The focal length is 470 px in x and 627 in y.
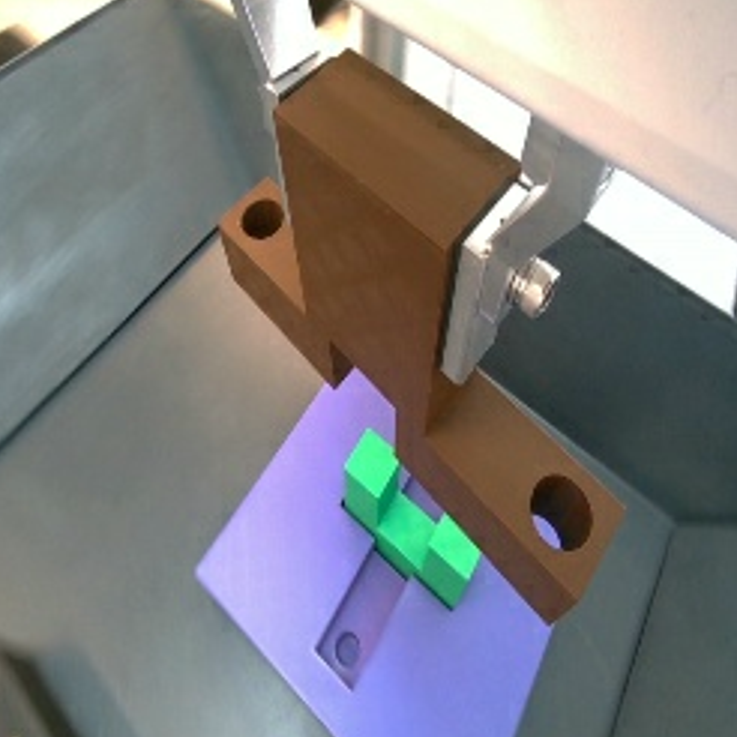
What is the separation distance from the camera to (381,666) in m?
0.323

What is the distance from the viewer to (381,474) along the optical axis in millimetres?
325

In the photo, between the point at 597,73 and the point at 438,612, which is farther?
the point at 438,612

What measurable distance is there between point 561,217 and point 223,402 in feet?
1.361

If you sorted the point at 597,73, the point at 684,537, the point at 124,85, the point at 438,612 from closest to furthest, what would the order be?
the point at 597,73
the point at 438,612
the point at 684,537
the point at 124,85

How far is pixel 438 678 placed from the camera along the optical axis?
0.321 m

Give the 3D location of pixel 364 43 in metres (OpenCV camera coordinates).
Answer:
(-0.005, -0.250, 0.477)

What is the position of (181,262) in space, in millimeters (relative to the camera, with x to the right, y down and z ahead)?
(-216, -92, 532)

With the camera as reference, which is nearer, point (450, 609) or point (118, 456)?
point (450, 609)

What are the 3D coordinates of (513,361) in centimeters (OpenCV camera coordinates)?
(14.4, -0.6, 46.5)

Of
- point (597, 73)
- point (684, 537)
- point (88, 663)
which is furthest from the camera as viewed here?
point (684, 537)

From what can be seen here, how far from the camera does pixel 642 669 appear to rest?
366mm

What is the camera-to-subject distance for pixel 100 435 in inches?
17.54

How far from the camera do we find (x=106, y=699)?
1.164ft

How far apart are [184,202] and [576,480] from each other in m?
0.504

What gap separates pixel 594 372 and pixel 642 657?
0.176 metres

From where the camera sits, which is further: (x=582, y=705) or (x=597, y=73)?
(x=582, y=705)

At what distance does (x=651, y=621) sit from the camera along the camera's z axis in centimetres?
38.4

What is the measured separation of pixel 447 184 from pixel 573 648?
37.0 centimetres

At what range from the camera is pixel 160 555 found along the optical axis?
401mm

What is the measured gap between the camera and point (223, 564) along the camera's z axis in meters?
0.347

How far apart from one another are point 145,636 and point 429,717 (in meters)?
0.232

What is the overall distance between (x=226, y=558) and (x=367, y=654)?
11.8 centimetres
